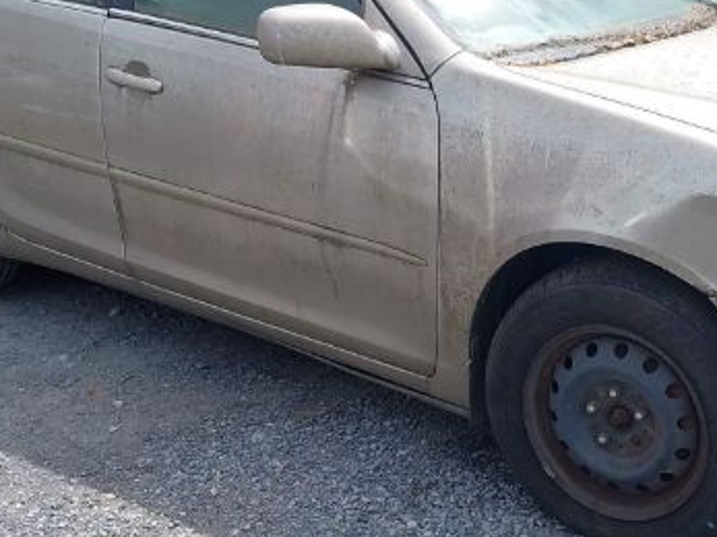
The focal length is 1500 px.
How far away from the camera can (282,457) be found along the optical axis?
13.2 feet

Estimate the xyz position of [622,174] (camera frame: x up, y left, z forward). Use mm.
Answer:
(200, -560, 3153)

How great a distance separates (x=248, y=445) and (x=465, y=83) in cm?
124

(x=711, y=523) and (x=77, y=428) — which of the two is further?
(x=77, y=428)

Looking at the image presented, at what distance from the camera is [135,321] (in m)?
5.07

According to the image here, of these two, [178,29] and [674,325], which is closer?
[674,325]

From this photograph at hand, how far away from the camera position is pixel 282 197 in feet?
12.6

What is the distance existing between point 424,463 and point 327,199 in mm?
746

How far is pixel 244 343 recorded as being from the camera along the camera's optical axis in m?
4.79

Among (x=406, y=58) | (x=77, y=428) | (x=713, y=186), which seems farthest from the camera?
(x=77, y=428)

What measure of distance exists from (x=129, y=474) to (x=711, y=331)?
66.3 inches

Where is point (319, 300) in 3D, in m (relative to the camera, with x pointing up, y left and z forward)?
(-0.08, 0.10, 3.87)

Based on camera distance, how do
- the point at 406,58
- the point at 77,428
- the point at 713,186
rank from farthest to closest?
the point at 77,428
the point at 406,58
the point at 713,186

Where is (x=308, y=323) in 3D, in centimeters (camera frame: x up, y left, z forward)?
(-14, 12, 393)

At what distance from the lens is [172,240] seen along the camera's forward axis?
4242 millimetres

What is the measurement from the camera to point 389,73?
141 inches

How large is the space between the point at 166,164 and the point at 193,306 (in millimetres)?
423

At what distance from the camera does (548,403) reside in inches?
135

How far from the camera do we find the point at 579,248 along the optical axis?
3.31 m

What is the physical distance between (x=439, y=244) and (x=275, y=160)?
1.81 feet

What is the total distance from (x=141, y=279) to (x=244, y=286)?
484 mm

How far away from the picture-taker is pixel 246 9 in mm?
3983

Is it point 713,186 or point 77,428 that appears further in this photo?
point 77,428
